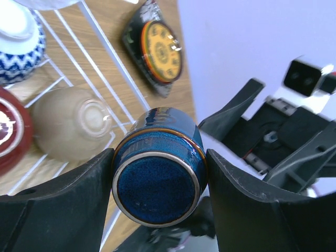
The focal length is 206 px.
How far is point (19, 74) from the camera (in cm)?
23.9
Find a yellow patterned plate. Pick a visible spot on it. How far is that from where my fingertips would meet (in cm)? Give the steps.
Where the fingertips would meet: pixel (160, 154), depth ≈ 14.9 cm
Yellow patterned plate: pixel (159, 50), depth ≈ 51.3 cm
Ahead = object depth - fingertip depth = 51.3 - 14.9 = 36.4 cm
Right of the fingertips ≈ -1.9 cm
Down from the fingertips ≈ -21.5 cm
Total distance = √(ahead² + right² + down²) = √(36.4² + (-1.9)² + (-21.5)²) = 42.3 cm
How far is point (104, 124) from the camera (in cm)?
29.1
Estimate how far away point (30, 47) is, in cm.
23.0
